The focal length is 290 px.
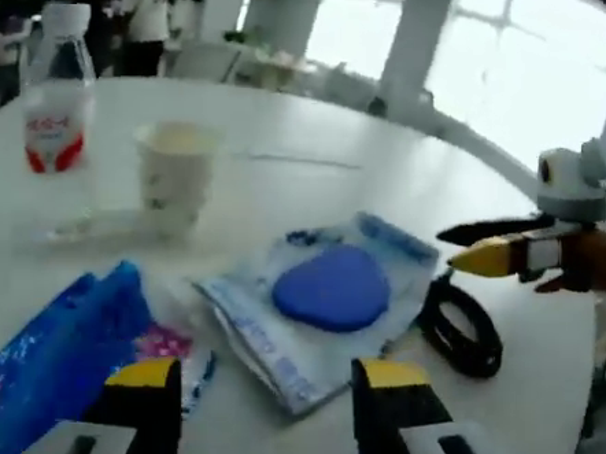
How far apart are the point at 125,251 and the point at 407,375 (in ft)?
0.654

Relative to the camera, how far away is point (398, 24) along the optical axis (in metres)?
2.529

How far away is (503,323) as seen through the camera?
277mm

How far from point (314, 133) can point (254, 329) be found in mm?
530

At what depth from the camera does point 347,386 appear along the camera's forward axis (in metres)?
0.162

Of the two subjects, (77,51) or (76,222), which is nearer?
(77,51)

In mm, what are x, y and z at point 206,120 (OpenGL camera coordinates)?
(-173, 200, -491)

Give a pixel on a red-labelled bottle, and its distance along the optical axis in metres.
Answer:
(58, 109), 0.116 metres

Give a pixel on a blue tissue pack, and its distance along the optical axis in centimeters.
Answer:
(54, 362), 7.4 centimeters

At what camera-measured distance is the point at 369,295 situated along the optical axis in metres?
0.215

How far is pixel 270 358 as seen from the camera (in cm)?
14.2

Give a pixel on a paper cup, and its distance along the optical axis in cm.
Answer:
(174, 177), 17.8 cm

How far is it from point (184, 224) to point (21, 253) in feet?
0.457

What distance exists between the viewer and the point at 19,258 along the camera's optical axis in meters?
0.137

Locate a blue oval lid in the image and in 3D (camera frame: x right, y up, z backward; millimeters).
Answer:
(328,294), at (19, -48, -205)

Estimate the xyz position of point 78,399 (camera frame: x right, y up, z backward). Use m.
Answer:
(-0.095, -0.076, -0.081)

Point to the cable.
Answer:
[461,328]

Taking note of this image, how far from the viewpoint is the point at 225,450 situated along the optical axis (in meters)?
0.108

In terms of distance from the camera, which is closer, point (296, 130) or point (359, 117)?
point (296, 130)

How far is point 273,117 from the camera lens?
2.088 ft

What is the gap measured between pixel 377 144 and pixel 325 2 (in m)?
4.137

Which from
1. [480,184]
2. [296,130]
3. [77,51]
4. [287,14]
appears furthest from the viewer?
[287,14]
